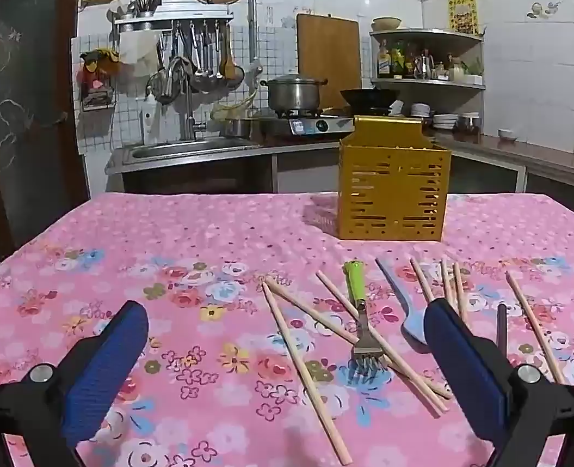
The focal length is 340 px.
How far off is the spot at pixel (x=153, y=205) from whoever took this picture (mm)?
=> around 594mm
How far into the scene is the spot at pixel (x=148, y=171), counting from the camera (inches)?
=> around 44.7in
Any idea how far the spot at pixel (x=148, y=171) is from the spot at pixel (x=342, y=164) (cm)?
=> around 92.1cm
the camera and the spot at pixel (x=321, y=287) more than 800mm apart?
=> no
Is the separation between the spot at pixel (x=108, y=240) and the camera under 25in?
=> yes
